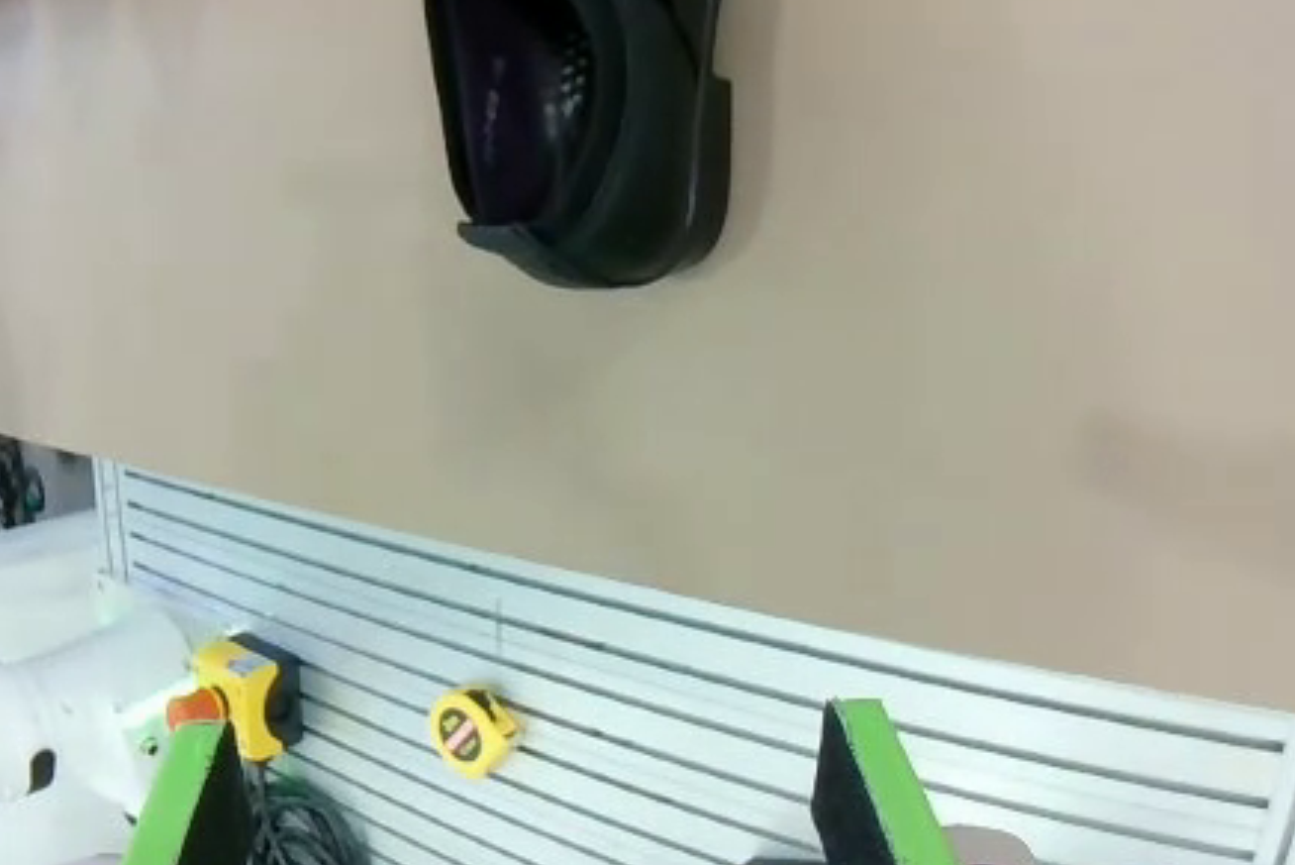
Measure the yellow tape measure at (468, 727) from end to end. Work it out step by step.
Physical size ≈ 5.9 cm
Endpoints: (439, 698), (500, 759)
Size in the image = √((500 − 439)² + (759 − 698)²) = 86 px
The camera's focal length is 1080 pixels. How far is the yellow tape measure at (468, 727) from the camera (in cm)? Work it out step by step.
Depth = focal length × physical size ÷ size in the image = 1080 × 5.9 ÷ 86 = 74.1 cm
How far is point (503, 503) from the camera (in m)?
0.49
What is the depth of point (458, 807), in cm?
75.8
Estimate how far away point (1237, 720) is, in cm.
40.5
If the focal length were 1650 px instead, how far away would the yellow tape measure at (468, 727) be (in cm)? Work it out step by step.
Depth = focal length × physical size ÷ size in the image = 1650 × 5.9 ÷ 86 = 113.2 cm
